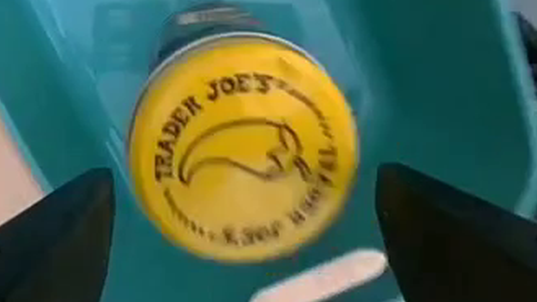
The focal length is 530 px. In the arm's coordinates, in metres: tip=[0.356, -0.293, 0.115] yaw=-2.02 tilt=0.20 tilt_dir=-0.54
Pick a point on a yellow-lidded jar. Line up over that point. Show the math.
Yellow-lidded jar: at (240, 162)
Going straight down, the gripper lands at: (242, 188)
Offset right in the image ≈ -0.001 m
Offset up in the image ≈ 0.006 m
Image right, in the arm's axes = (cos(yaw), sin(yaw)) = (cos(-2.02), sin(-2.02)) = (-0.434, -0.901)
Image up, in the arm's axes = (-sin(yaw), cos(yaw)) = (0.901, -0.434)
Move = offset right × image right + offset up × image up = -0.001 × (-0.434, -0.901) + 0.006 × (0.901, -0.434) = (0.006, -0.002) m
Target = tip + move = (0.356, -0.293) + (0.006, -0.002) = (0.362, -0.295) m
Distance to move = √(0.006² + (-0.002)²) = 0.006 m
Already lined up (within 0.02 m)? 0.006 < 0.02, so yes
